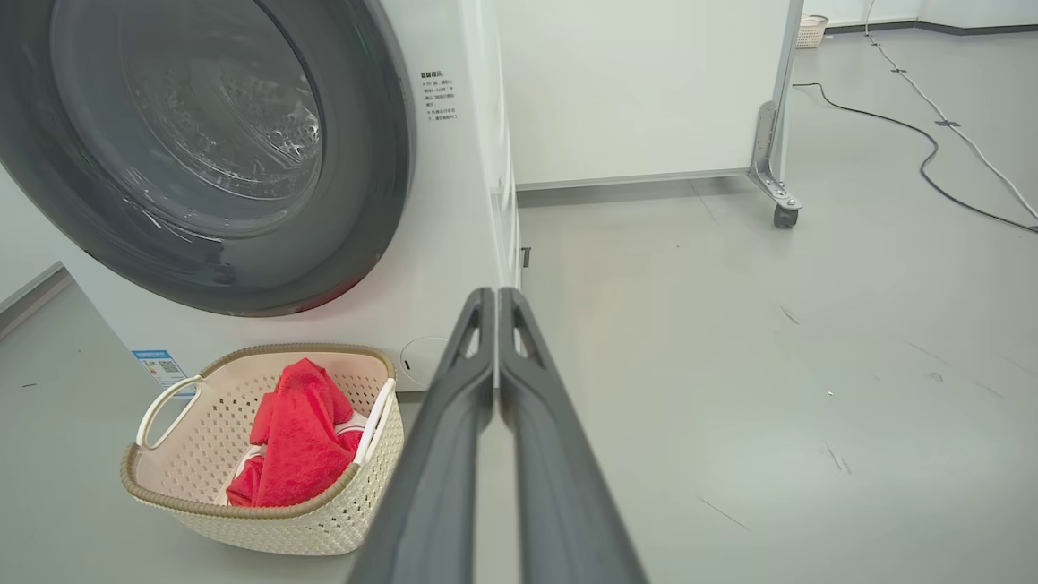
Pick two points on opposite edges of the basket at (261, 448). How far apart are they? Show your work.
Actual size ≈ 24.4 cm
Endpoints: (260, 550), (264, 346)
Apparent size = √((264 - 260)² + (550 - 346)²) = 204 px
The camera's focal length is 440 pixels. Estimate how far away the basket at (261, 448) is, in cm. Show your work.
Depth = focal length · actual size / apparent size = 440 · 24.4 / 204 = 52.6 cm
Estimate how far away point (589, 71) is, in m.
0.900
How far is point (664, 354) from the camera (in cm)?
65.8
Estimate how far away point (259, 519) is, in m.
0.426
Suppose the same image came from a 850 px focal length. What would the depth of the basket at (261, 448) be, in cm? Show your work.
Depth = focal length · actual size / apparent size = 850 · 24.4 / 204 = 101.7 cm
